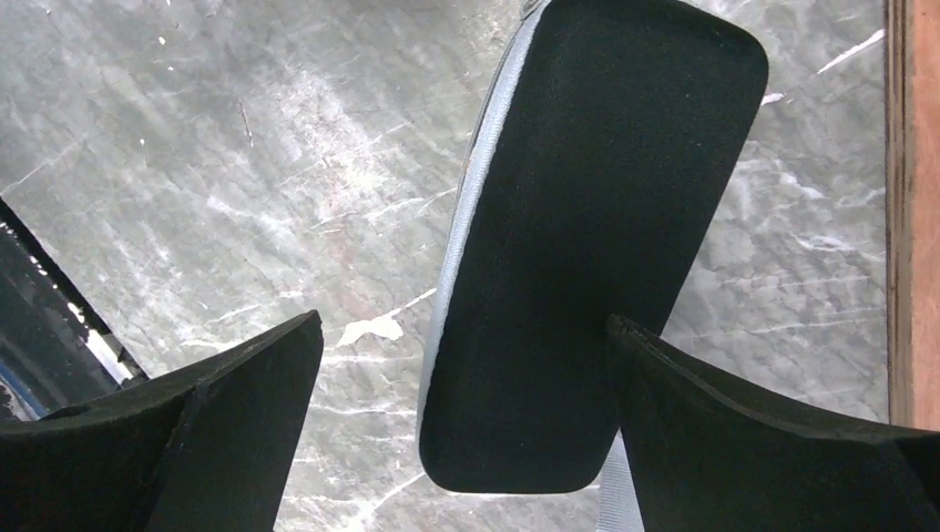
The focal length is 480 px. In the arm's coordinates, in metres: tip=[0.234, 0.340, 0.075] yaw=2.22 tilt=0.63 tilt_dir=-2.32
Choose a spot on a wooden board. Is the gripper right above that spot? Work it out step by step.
Wooden board: at (911, 100)
Going straight down, the gripper lands at: (461, 321)
Offset right in the image ≈ 0.151 m
Offset up in the image ≈ 0.069 m
Image right, in the arm's axes = (cos(yaw), sin(yaw)) = (cos(2.22), sin(2.22)) = (-0.605, 0.797)
Image up, in the arm's axes = (-sin(yaw), cos(yaw)) = (-0.797, -0.605)
Move = offset right × image right + offset up × image up = 0.151 × (-0.605, 0.797) + 0.069 × (-0.797, -0.605) = (-0.146, 0.079) m
New position = tip + move = (0.234, 0.340) + (-0.146, 0.079) = (0.088, 0.419) m
Distance to move = √((-0.146)² + 0.079²) = 0.166 m
Lined up (within 0.02 m)? 0.166 ≥ 0.02, so no
